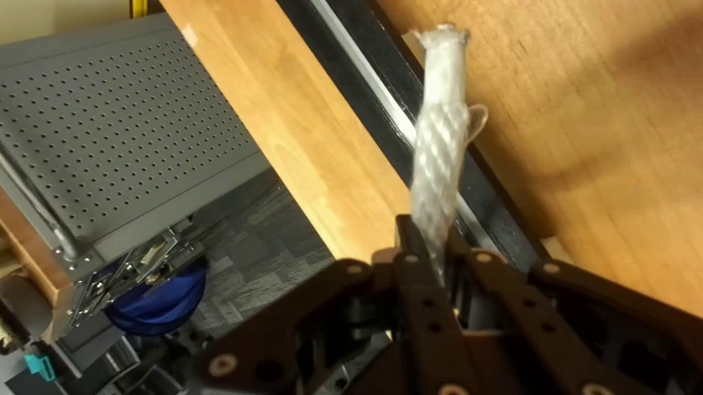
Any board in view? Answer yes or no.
yes
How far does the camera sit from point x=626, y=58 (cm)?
Point x=626, y=58 sits about 25.3 cm away.
